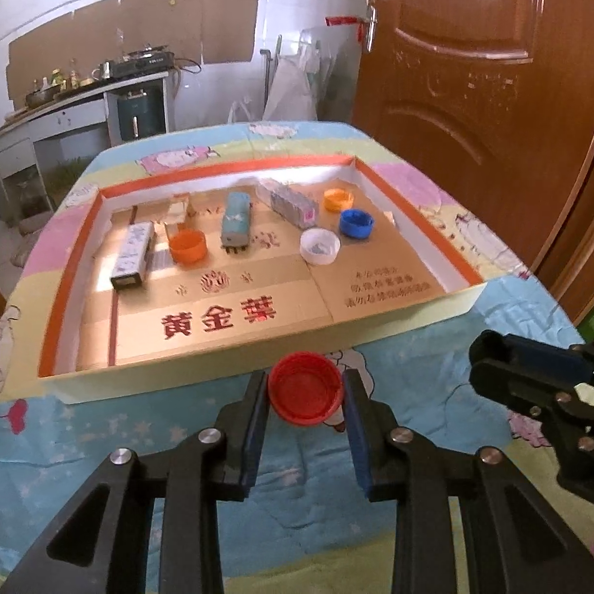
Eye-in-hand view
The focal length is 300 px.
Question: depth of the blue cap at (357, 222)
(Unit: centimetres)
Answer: approximately 26.6 cm

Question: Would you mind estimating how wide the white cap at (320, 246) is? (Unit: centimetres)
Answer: approximately 3.3 cm

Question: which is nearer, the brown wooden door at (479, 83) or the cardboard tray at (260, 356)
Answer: the cardboard tray

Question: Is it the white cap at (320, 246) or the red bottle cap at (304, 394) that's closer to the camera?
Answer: the red bottle cap

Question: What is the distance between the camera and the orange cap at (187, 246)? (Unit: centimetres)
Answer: approximately 22.2 cm

